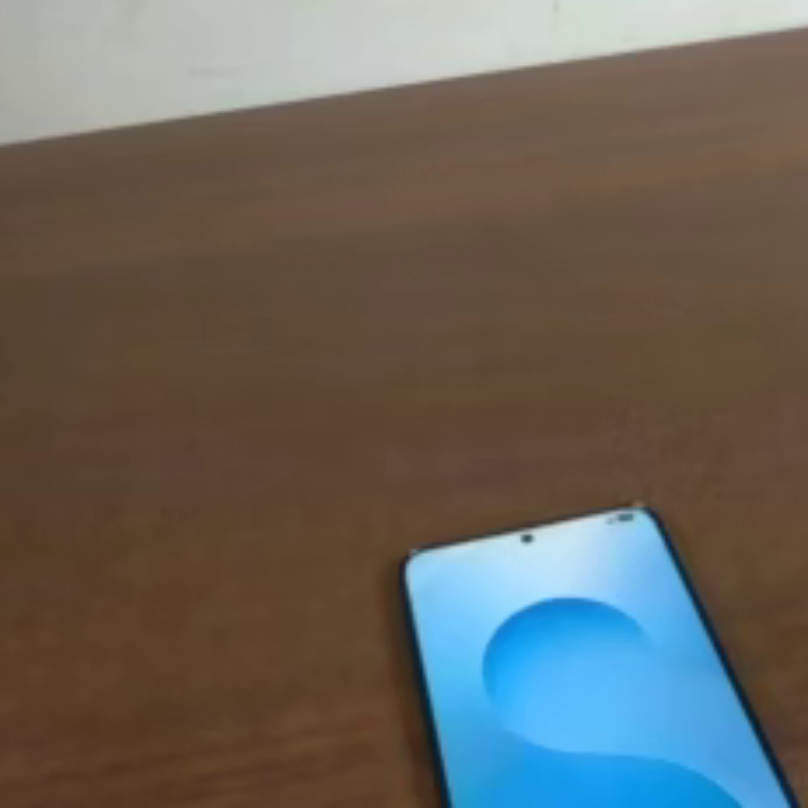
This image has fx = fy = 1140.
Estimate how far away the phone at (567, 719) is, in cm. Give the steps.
Physical size ~ 7.5 cm
Edge pixels: (436, 747), (737, 685)
Apparent size = sqrt((737 - 436)**2 + (747 - 685)**2) = 307 px
Depth = focal length * physical size / apparent size = 1140 * 7.5 / 307 = 27.9 cm
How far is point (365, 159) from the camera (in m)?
0.552
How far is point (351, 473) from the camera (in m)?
0.362
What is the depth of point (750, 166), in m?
0.503
